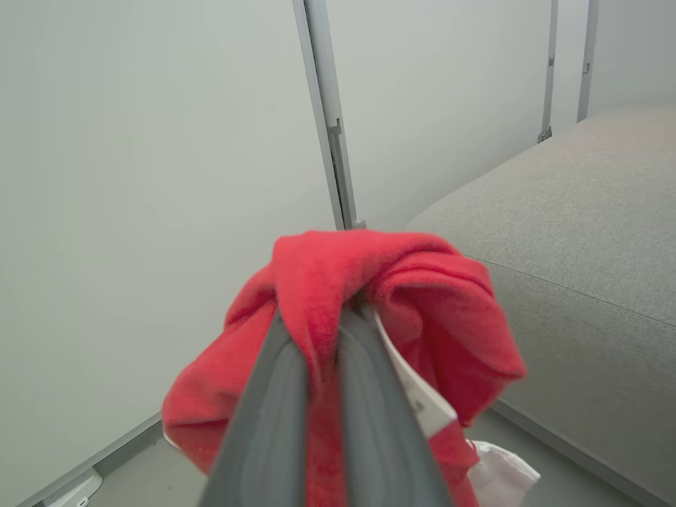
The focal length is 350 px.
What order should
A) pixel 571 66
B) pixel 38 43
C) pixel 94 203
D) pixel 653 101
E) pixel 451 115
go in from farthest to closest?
1. pixel 571 66
2. pixel 653 101
3. pixel 451 115
4. pixel 94 203
5. pixel 38 43

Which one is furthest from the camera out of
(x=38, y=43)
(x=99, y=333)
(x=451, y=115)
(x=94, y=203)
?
(x=451, y=115)

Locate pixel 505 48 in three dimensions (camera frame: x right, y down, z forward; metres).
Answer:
(0.545, -0.666, 1.091)

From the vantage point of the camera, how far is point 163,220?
592 mm

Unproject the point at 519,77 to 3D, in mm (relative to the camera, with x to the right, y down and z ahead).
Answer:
(643, -625, 1194)

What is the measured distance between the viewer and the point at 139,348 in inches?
24.76

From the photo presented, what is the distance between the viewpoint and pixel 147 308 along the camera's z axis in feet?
2.03

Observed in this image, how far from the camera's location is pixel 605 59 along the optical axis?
122.0 centimetres

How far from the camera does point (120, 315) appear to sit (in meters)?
0.59

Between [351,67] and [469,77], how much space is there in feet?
1.54

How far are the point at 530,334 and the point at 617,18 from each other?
1.35 m

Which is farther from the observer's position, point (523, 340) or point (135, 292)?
point (135, 292)

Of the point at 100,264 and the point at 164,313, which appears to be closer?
the point at 100,264

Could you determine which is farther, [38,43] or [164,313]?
[164,313]

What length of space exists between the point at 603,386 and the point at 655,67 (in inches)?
51.22

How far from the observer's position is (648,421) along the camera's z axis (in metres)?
0.36

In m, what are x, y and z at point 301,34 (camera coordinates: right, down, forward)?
(-0.070, -0.432, 0.656)

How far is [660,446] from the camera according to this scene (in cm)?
35.9

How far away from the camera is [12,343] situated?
497 millimetres

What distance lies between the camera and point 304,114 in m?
0.71

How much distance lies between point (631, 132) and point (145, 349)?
3.573 feet

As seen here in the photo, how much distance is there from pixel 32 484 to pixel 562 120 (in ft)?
6.45

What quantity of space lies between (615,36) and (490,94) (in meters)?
0.54
